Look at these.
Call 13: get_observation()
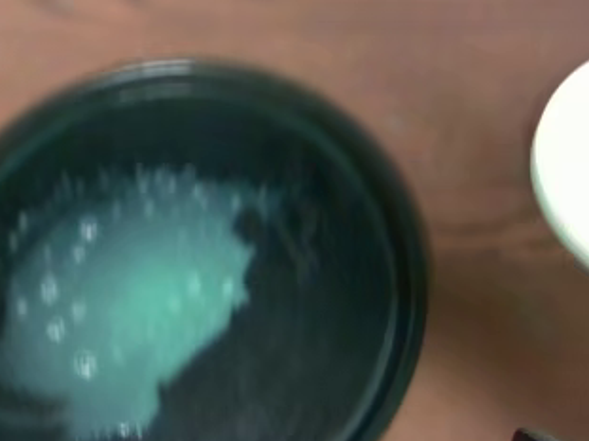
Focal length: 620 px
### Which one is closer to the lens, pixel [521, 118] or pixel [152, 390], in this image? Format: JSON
{"answer": "pixel [152, 390]"}

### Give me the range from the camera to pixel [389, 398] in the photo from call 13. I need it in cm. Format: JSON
{"answer_cm": 37.3}

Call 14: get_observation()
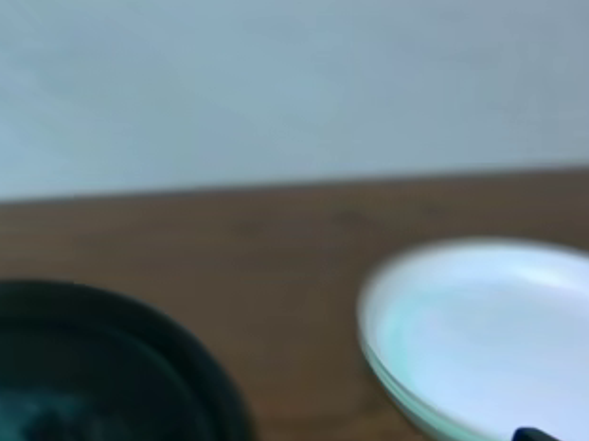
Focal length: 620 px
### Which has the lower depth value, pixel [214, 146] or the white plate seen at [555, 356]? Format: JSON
{"answer": "white plate seen at [555, 356]"}

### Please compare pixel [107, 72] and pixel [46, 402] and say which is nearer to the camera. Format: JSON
{"answer": "pixel [46, 402]"}

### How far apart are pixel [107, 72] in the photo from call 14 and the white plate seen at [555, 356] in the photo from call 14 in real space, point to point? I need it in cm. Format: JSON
{"answer_cm": 42.3}

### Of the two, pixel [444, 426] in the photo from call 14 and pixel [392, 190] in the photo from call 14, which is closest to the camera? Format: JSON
{"answer": "pixel [444, 426] in the photo from call 14"}

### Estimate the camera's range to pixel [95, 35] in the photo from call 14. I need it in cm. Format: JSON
{"answer_cm": 53.6}

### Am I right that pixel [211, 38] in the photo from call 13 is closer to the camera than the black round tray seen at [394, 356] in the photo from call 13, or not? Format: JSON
{"answer": false}

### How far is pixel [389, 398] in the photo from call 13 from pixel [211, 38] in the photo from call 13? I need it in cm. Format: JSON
{"answer_cm": 32.0}

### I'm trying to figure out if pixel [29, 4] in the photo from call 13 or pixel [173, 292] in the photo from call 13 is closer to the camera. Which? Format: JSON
{"answer": "pixel [173, 292] in the photo from call 13"}

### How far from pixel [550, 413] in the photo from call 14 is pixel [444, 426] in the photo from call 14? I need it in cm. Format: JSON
{"answer_cm": 6.1}

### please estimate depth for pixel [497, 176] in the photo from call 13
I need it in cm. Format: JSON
{"answer_cm": 44.6}

